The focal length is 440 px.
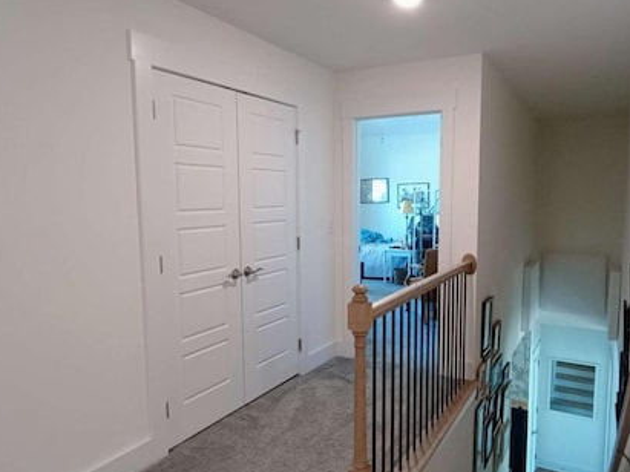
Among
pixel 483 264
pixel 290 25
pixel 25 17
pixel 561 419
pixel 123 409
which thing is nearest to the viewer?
pixel 25 17

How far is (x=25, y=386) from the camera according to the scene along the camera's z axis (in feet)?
6.52

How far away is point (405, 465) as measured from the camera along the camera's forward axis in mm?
2310

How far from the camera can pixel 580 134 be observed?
550 cm

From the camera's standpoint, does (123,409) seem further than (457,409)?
No

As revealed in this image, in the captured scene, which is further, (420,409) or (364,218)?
(364,218)

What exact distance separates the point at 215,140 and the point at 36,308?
51.2 inches

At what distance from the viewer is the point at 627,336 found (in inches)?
112

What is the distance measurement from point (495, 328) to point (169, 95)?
3116 millimetres

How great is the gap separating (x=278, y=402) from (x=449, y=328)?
1294 millimetres

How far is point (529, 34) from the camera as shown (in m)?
2.72

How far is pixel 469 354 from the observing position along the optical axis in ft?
10.8

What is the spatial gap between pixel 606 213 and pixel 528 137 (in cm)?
162

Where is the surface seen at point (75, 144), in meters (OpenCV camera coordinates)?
(-1.05, -0.41, 2.13)

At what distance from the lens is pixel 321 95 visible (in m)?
3.64

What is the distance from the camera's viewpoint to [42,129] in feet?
6.64

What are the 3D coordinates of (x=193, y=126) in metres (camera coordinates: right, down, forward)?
(-0.68, -0.63, 2.65)

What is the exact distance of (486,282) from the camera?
3.42m

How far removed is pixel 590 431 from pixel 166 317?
649 centimetres

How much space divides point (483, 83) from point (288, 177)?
160 cm

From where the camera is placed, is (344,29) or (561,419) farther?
(561,419)

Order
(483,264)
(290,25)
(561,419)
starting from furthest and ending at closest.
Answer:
(561,419)
(483,264)
(290,25)

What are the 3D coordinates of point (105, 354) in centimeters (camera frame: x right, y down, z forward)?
(-99, 57, 227)
